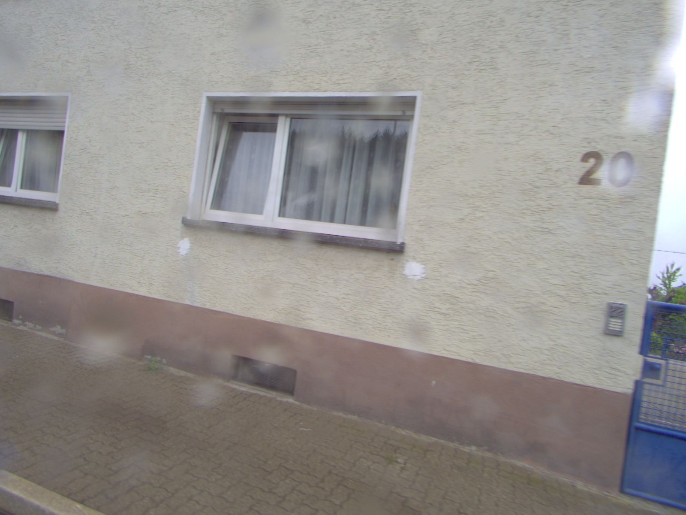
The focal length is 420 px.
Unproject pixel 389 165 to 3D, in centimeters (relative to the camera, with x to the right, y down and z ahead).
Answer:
(50, -96, 463)

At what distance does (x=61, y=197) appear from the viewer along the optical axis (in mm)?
5447

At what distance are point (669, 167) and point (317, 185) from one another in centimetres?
320

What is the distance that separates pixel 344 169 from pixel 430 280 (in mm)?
1646

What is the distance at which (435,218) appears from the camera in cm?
386

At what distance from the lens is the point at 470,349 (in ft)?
12.1

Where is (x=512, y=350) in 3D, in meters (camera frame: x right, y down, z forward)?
(1.44, 0.76, 3.58)

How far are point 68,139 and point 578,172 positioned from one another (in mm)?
5862

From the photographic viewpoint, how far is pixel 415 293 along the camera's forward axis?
3.90m

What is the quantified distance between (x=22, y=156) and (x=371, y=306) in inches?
220

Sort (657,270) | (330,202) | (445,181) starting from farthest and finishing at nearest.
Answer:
(330,202) → (445,181) → (657,270)

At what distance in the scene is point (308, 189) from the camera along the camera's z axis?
4.89 m

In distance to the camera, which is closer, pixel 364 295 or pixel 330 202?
pixel 364 295

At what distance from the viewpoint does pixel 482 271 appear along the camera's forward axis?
375 centimetres

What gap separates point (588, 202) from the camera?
137 inches

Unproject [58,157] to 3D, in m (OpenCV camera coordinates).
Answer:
(-4.20, -1.42, 6.25)

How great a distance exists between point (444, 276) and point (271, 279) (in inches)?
69.2

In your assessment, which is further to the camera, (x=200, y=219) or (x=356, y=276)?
(x=200, y=219)

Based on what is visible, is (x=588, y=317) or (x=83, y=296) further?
(x=83, y=296)

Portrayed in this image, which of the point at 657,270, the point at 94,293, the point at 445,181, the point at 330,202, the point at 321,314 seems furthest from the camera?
the point at 94,293

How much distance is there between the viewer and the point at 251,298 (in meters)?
4.47

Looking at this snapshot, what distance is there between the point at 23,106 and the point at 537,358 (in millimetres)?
7226

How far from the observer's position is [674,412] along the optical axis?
768 cm
